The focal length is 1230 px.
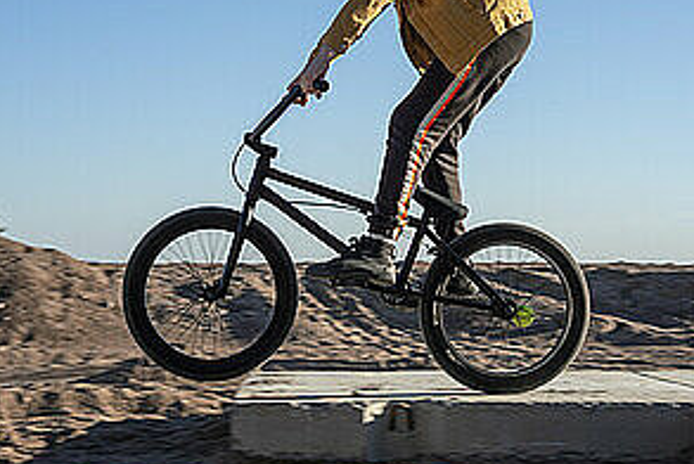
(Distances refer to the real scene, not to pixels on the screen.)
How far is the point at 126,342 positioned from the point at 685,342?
564cm

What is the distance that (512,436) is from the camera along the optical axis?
191 inches

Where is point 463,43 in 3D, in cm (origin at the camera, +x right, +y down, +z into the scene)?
(45, -73, 476)

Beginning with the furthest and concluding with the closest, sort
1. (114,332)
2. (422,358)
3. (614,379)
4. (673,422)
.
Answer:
(114,332) → (422,358) → (614,379) → (673,422)

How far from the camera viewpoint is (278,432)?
4.97 metres

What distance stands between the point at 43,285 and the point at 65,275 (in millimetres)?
520

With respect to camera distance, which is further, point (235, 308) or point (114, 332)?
point (114, 332)

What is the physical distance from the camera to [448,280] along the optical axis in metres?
5.13

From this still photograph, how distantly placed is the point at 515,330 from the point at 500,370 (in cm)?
18

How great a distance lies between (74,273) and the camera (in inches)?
568

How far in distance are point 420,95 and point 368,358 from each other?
242 inches

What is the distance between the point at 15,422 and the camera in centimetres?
622

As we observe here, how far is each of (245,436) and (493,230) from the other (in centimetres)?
131

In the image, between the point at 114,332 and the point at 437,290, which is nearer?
the point at 437,290

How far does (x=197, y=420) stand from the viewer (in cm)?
610

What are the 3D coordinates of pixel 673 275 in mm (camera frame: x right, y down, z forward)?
(4043, 543, 15080)

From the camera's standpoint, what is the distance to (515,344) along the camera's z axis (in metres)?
5.21

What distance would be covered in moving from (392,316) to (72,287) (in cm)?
356

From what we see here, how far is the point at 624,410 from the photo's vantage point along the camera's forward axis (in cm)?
480

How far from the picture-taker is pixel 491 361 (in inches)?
204

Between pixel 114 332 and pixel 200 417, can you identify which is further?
pixel 114 332

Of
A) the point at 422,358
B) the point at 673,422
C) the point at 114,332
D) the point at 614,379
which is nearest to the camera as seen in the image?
the point at 673,422

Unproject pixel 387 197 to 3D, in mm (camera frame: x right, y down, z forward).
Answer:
(159, -135, 4837)
